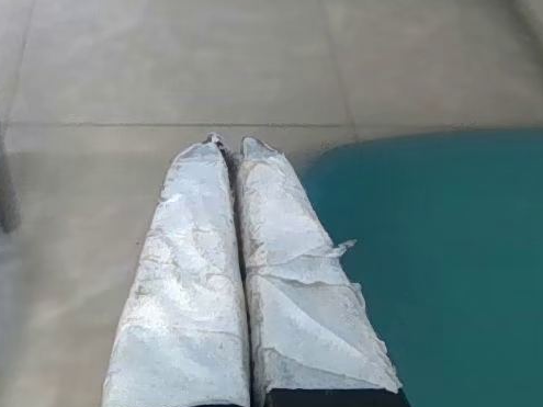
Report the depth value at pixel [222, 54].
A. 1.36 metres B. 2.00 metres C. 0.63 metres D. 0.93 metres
A
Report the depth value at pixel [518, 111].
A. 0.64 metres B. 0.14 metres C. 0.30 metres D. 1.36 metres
D
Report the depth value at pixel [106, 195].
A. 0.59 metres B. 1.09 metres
B
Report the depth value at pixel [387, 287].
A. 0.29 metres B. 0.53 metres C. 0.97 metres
A
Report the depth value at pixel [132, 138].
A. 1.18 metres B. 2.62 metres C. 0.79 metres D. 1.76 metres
A
